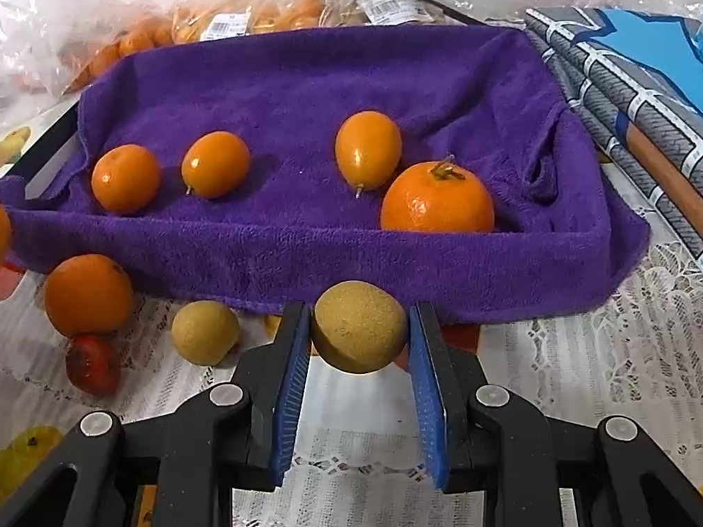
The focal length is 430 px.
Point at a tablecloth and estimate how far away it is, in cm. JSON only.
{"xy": [562, 393], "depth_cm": 12.7}
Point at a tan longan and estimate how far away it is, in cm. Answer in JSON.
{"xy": [359, 333], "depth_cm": 10.9}
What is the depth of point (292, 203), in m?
0.207
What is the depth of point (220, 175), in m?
0.205
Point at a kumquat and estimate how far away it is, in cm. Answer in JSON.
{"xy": [367, 149], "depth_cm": 19.7}
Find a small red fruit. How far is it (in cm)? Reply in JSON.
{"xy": [93, 364], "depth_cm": 13.2}
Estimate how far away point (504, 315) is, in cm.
14.6
